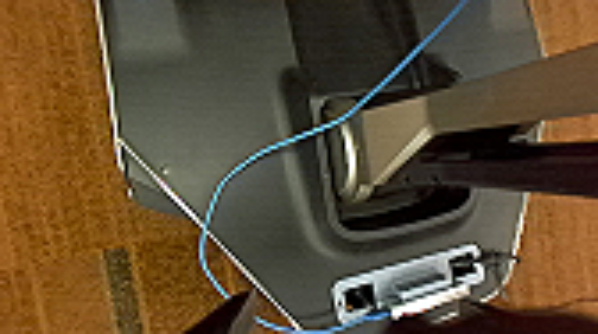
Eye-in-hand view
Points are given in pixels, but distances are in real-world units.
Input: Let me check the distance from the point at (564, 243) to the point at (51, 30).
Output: 136.4 centimetres.
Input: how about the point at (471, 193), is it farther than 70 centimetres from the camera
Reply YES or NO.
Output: NO.
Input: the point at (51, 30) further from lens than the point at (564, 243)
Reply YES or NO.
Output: NO.
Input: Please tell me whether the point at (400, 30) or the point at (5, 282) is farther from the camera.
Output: The point at (5, 282).
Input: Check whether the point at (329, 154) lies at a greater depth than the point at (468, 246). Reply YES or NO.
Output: NO.
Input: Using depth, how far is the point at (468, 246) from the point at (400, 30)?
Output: 33.5 centimetres.
